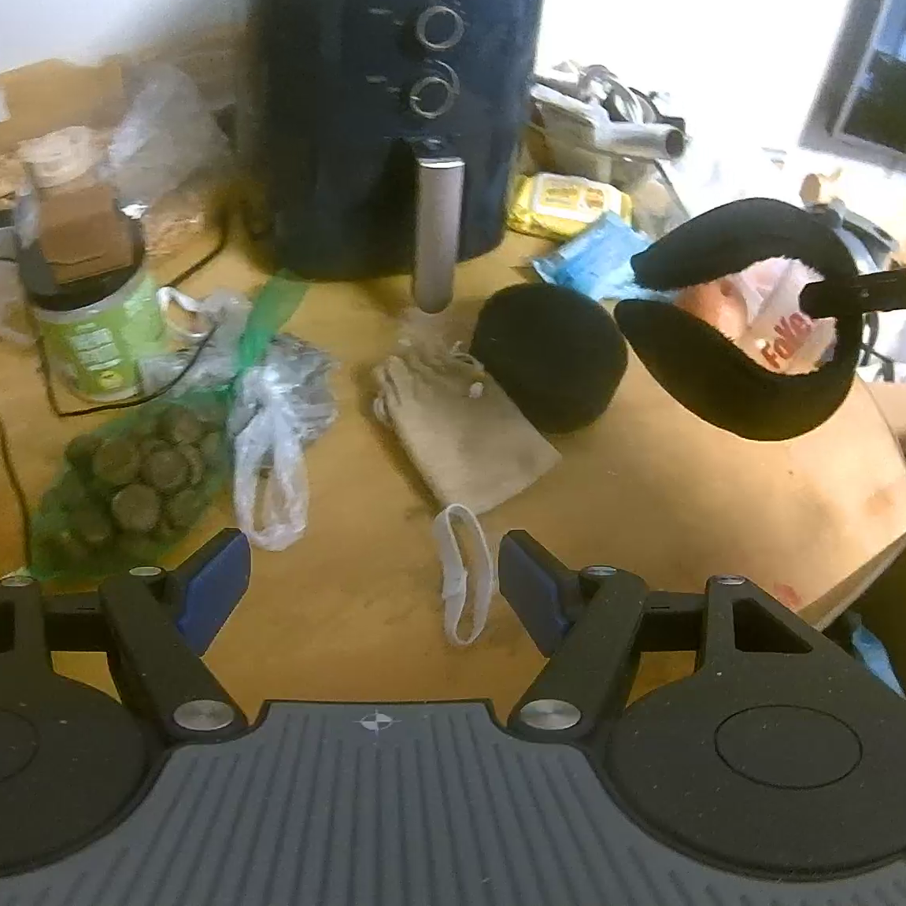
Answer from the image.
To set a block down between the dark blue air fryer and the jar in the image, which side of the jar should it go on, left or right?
Right.
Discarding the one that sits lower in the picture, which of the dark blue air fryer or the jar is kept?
The dark blue air fryer.
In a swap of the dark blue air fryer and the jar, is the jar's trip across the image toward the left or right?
Right.
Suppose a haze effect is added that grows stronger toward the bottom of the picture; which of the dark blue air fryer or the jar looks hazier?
The jar.
